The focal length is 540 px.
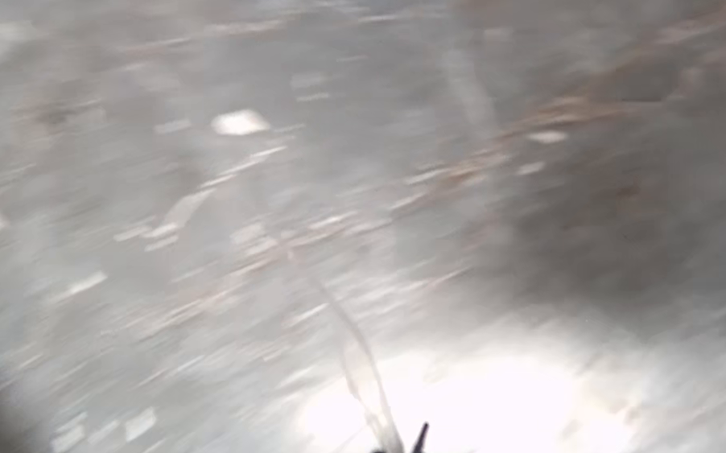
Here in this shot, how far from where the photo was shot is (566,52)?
0.100 meters

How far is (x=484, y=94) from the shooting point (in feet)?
0.357

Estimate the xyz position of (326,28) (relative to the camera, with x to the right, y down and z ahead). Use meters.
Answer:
(-0.008, -0.042, 0.120)

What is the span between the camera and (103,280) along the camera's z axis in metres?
0.173

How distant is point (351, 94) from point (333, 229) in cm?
3.1

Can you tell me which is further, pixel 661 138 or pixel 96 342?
pixel 96 342

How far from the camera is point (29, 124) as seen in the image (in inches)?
6.64

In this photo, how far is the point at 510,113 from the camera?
108mm

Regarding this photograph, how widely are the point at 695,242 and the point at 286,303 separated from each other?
0.097 metres

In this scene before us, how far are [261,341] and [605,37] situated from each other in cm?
11.1

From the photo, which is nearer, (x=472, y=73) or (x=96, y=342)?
(x=472, y=73)

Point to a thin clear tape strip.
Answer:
(369, 379)

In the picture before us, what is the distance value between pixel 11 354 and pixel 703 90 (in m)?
0.221

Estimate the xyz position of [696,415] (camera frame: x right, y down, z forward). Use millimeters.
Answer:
(69, 36, 109)

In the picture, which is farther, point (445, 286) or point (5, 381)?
point (5, 381)

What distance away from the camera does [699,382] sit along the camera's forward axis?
0.350ft

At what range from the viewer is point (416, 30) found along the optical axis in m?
0.111

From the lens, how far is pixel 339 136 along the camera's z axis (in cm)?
12.6
